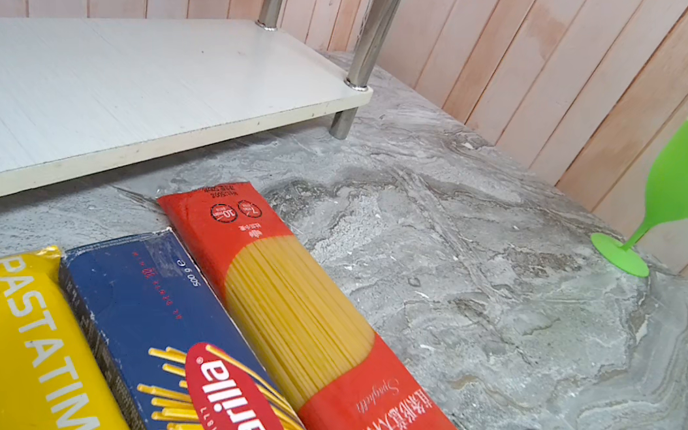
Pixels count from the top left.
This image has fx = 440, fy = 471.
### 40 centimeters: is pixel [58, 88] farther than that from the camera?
no

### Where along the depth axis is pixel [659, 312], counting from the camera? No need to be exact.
Roughly 53 centimeters from the viewpoint.

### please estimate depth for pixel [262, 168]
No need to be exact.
Pixel [262, 168] sits about 45 centimeters away.

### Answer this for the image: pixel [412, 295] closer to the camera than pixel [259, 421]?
no

